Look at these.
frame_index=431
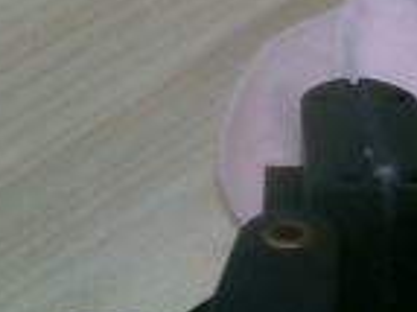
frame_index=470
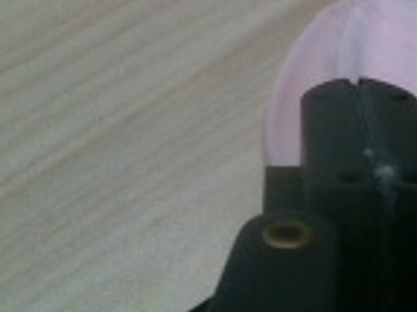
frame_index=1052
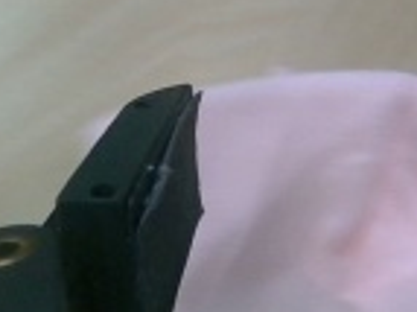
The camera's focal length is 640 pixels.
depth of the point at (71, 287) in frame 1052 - 7.4 centimetres.
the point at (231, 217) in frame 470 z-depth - 14.3 centimetres.
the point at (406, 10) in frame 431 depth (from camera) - 14.1 centimetres.
